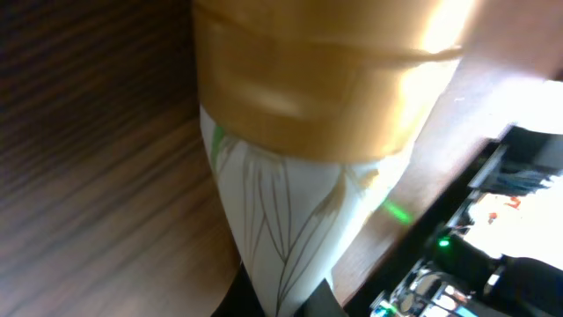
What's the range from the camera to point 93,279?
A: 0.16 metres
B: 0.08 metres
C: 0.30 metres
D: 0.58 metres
B
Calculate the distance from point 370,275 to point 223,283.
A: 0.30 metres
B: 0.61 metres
A
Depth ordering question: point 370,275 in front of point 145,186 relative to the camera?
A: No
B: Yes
A
